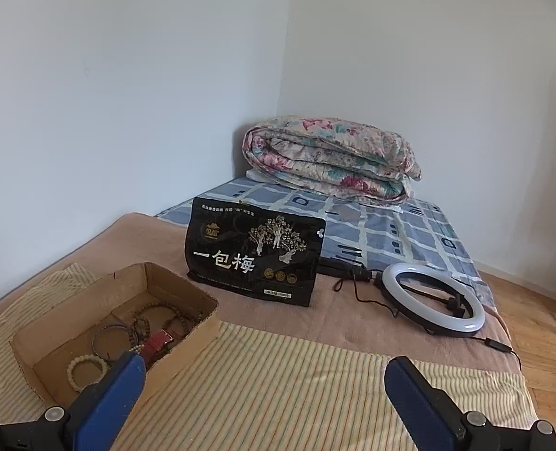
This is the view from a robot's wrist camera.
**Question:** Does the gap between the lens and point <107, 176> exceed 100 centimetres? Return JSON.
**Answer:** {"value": false}

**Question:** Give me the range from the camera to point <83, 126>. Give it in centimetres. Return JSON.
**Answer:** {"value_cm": 51.0}

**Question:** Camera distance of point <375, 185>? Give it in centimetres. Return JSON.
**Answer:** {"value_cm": 115.4}

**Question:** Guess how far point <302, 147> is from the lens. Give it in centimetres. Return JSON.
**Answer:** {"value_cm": 118.2}

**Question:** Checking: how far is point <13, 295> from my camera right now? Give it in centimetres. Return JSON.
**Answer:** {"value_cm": 36.7}

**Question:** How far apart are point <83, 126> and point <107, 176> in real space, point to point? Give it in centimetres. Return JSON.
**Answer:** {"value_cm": 15.2}

